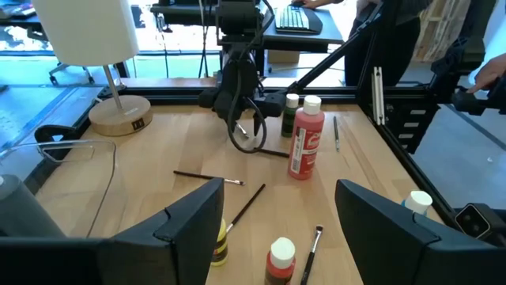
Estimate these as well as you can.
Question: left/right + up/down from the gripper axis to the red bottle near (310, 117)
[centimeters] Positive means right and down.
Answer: [7.8, 4.5]

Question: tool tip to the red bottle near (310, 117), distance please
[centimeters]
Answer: 32.3

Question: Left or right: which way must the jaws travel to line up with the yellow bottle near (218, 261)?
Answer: left

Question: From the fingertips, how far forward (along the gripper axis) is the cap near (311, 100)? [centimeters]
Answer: 31.6

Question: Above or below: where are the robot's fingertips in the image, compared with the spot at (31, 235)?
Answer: above

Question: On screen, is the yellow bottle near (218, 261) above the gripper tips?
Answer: no

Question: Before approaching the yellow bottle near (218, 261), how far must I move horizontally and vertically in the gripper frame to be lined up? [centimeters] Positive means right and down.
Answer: [-6.2, 21.8]

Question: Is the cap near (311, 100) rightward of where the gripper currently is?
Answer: yes

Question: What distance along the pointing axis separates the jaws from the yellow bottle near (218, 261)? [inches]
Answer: 7.1

